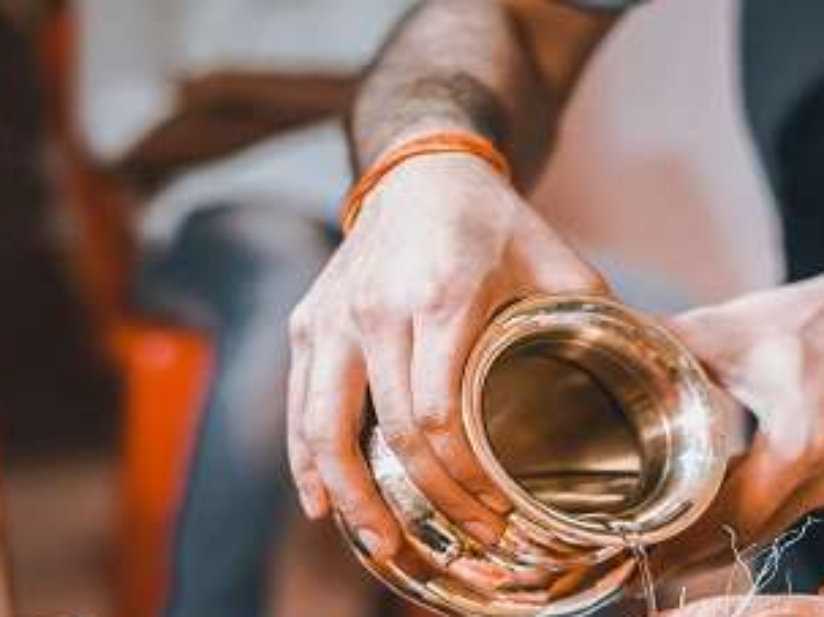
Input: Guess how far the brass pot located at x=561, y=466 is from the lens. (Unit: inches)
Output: 45.6 in.
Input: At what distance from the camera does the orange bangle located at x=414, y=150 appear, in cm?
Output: 120.4 cm.
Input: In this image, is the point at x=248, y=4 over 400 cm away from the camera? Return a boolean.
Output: False
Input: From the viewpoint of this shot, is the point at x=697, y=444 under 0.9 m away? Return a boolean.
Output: False
